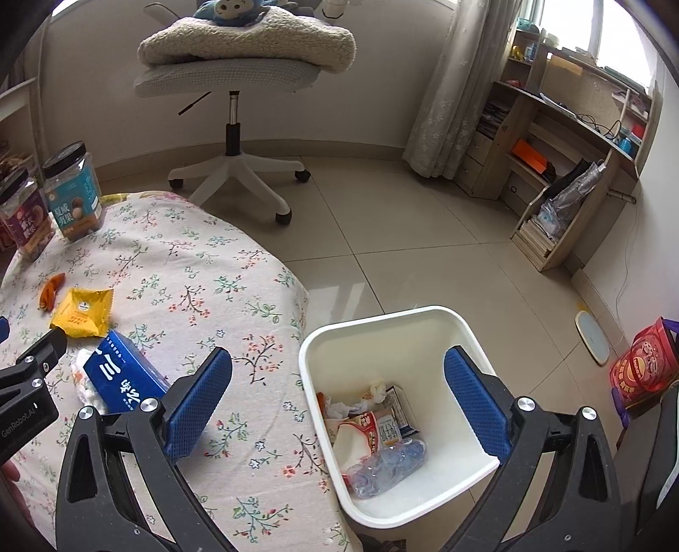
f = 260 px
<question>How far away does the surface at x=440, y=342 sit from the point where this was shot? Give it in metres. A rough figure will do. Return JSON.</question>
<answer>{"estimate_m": 0.34}</answer>
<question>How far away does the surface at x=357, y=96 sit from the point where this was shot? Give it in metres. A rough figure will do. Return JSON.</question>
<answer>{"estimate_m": 1.09}</answer>
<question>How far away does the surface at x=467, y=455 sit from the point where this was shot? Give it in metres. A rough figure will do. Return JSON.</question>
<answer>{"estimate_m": 0.27}</answer>
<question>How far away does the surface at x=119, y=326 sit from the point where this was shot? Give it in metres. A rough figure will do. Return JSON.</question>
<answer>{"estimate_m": 0.22}</answer>
